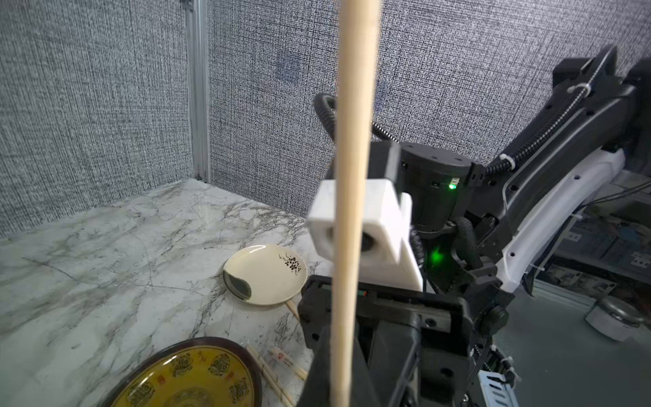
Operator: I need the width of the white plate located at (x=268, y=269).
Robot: That'd be about 147 millimeters.
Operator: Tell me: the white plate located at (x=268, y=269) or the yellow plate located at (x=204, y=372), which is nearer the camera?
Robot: The yellow plate is the nearer one.
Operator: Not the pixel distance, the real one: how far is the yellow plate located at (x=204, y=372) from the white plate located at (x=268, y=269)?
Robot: Close to 184 millimeters.
